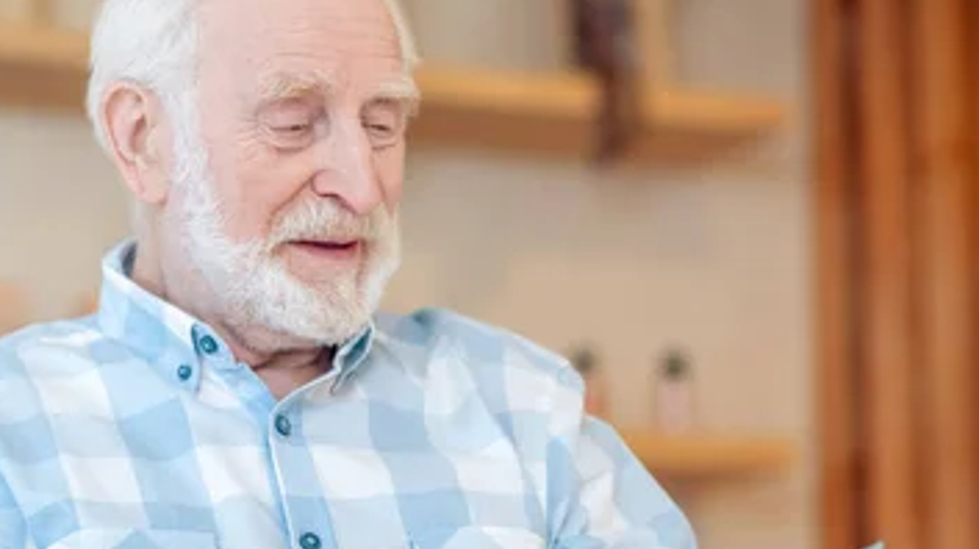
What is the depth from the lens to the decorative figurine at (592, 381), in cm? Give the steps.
Edges: (579, 345), (605, 419)
True size parallel to the image plane ≈ 13.0 cm
Apparent size = √((605 - 579)² + (419 - 345)²) = 78 px
Focal length ≈ 2150 px
Distance = focal length · true size / apparent size = 2150 · 13.0 / 78 = 358.3 cm
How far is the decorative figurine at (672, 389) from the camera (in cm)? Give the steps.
Edges: (673, 347), (675, 430)
True size parallel to the image plane ≈ 13.9 cm
Apparent size = √((675 - 673)² + (430 - 347)²) = 83 px
Distance = focal length · true size / apparent size = 2150 · 13.9 / 83 = 360.1 cm
